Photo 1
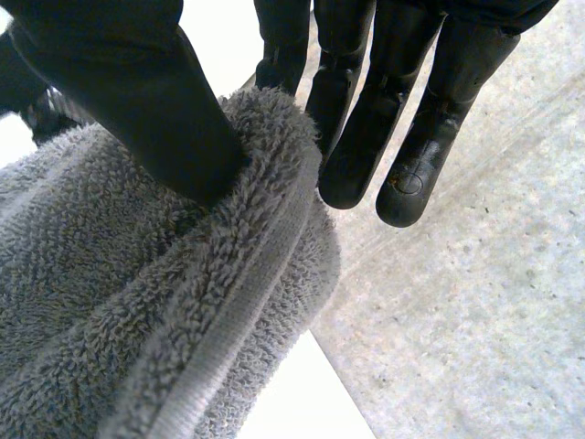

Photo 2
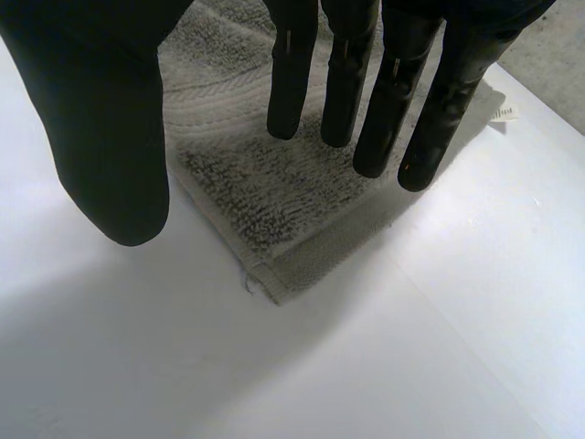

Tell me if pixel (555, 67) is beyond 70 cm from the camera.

No.

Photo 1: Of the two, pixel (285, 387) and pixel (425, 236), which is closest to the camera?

Pixel (285, 387), it seems.

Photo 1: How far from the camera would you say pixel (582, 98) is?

Its depth is about 61.3 cm.

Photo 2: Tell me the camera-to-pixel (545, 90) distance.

It's roughly 54.2 cm from the lens.

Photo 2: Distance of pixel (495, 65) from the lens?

56.6 cm from the camera.

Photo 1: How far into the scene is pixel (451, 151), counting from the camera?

The depth is 69.8 cm.

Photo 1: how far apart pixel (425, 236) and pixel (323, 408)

Around 36.5 cm.

